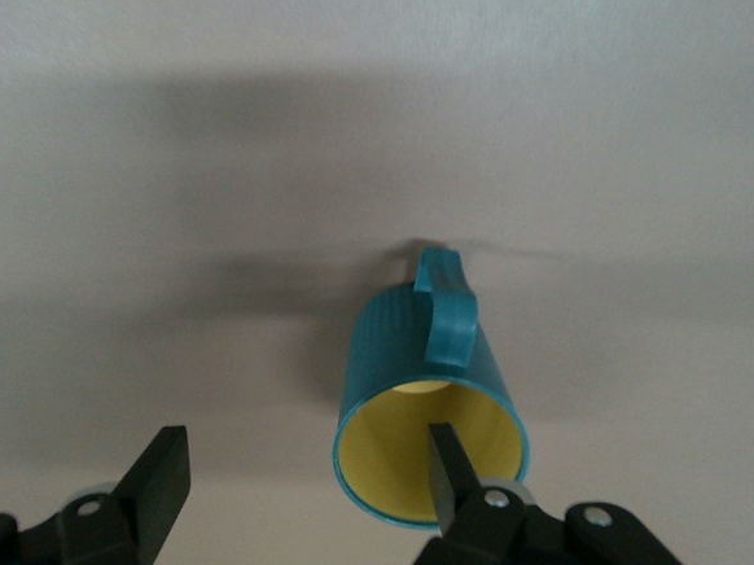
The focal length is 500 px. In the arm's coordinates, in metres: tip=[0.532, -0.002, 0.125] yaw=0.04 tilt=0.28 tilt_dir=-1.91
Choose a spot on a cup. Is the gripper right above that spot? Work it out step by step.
Cup: pixel (421, 369)
Where the gripper would land: (344, 279)
Gap right in the image ~ 0.039 m
Gap up in the image ~ -0.003 m
Image right, in the arm's axes = (cos(yaw), sin(yaw)) = (cos(0.04), sin(0.04)) = (0.999, 0.040)
Image up, in the arm's axes = (-sin(yaw), cos(yaw)) = (-0.040, 0.999)
Move = gap right * image right + gap up * image up = 0.039 * (0.999, 0.040) + (-0.003) * (-0.040, 0.999) = (0.039, -0.001) m
Target = tip + move = (0.532, -0.002) + (0.039, -0.001) = (0.571, -0.003) m
Distance to move = sqrt(0.039**2 + (-0.001)**2) = 0.039 m
Lined up (within 0.02 m)? 0.039 >= 0.02, so no
